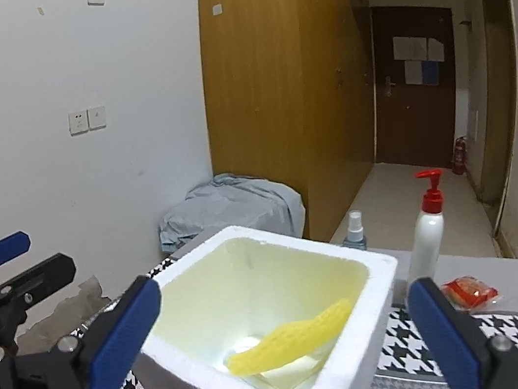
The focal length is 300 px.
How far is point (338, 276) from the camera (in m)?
0.254
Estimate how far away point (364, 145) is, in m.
3.087
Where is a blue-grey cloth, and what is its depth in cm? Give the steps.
Pixel: (227, 200)
Edge pixels: (163, 217), (301, 200)
Span in the image = √((301 - 163)² + (217 - 200)²) = 139 px
Physical span ≈ 68.5 cm
Distance = focal length × physical span / span in the image = 300 × 68.5 / 139 = 147.8 cm
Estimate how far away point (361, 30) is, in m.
2.684
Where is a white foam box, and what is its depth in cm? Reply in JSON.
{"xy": [246, 283], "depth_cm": 31.4}
